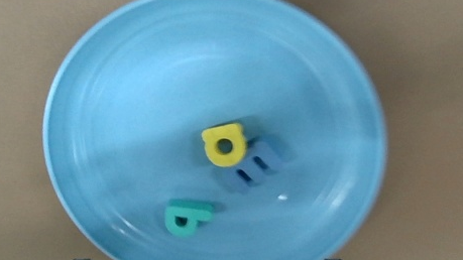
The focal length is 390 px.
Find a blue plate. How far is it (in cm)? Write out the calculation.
Location: (160, 76)
Opposite edges: (42, 139), (385, 139)
Span in pixels = 385 - 42 = 343 px
Physical span ~ 19.5 cm
Depth = focal length * physical span / span in pixels = 390 * 19.5 / 343 = 22.2 cm
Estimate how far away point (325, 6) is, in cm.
21.6
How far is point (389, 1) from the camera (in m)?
0.214
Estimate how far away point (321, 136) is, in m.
0.236
